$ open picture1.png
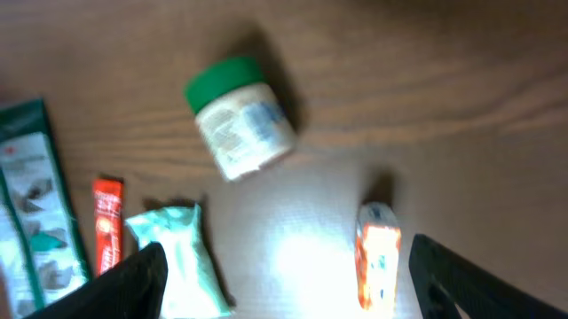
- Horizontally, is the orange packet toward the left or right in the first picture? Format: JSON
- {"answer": "left"}
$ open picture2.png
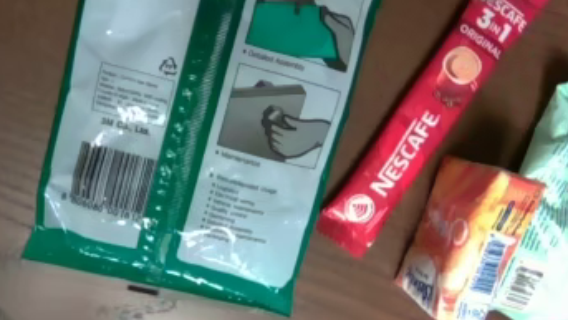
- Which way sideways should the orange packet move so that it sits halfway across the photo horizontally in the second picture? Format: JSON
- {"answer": "left"}
